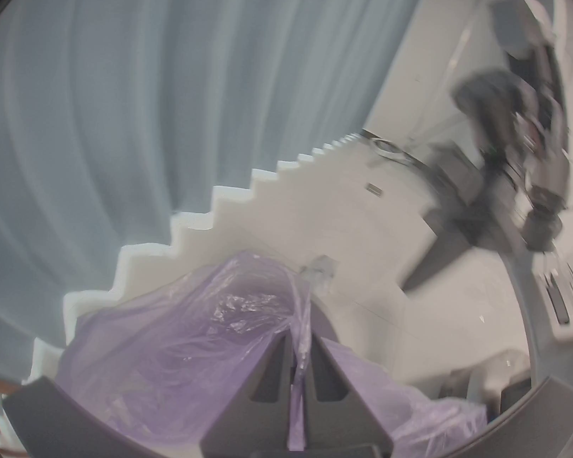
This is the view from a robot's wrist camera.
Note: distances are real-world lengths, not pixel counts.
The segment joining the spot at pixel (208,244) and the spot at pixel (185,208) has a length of 0.135 m.
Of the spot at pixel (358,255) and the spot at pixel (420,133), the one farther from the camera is the spot at pixel (420,133).
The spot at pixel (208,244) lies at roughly 0.560 m from the camera.
